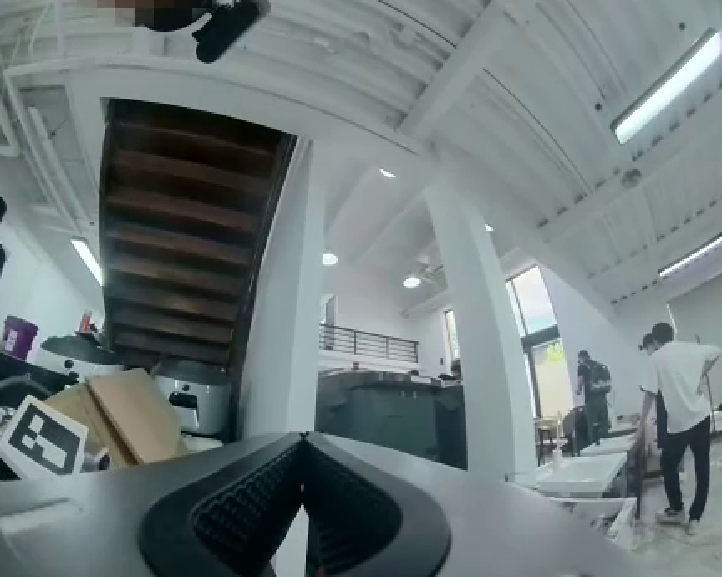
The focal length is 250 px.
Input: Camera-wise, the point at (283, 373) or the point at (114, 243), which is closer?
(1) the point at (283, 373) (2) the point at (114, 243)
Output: 1
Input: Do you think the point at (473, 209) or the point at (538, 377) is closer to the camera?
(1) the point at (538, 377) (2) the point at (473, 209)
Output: 2
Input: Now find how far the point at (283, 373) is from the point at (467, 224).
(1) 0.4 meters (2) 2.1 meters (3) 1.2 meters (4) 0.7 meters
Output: 3
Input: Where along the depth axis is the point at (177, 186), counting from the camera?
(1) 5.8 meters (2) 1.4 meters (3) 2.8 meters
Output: 2
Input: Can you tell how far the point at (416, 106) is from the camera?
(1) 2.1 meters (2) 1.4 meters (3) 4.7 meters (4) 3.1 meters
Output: 2
